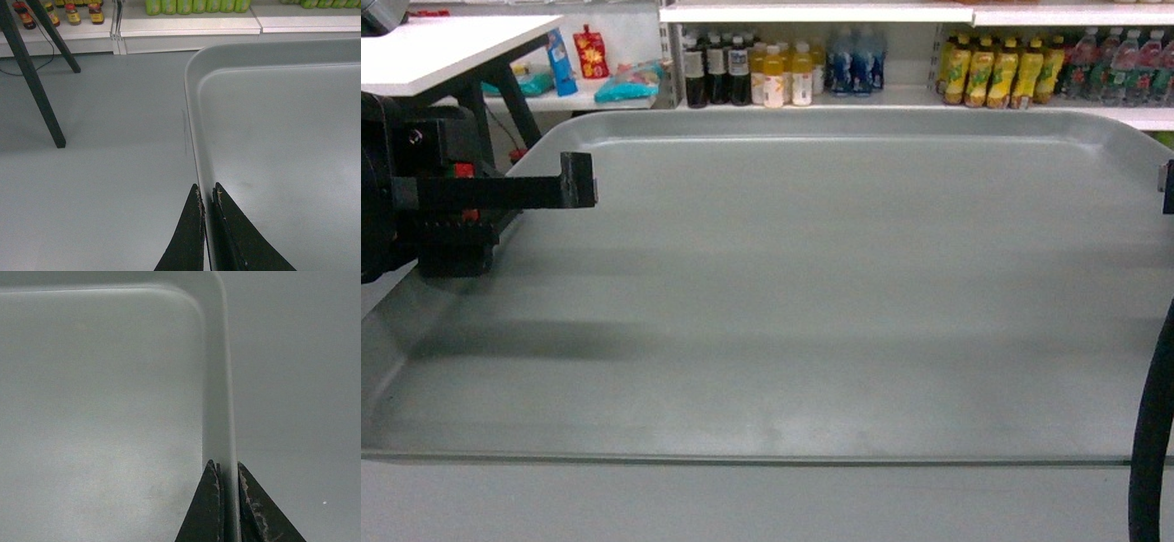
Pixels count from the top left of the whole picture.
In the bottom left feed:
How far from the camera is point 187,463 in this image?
10.8cm

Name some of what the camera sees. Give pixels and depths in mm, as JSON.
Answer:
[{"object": "tray", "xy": [54, 397], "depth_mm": 127}]

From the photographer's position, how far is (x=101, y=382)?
12.9 cm

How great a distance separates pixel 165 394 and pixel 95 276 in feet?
0.210

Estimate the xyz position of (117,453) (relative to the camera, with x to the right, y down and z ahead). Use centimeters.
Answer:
(-2.0, 1.5, 11.4)

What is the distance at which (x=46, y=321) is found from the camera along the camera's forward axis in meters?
0.144

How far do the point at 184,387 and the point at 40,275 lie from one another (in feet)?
0.268

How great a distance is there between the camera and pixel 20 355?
13.6 centimetres

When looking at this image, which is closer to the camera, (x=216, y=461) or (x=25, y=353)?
(x=216, y=461)

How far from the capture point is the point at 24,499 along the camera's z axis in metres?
0.108

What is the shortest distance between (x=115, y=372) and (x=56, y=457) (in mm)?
37

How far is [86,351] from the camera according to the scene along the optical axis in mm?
136

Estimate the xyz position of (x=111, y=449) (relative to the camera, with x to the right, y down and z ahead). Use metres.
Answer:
(-0.022, 0.014, 0.115)

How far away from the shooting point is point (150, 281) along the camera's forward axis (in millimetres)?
146

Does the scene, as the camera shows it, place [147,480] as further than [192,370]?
No

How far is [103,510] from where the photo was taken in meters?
0.105

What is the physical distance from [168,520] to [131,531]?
11mm
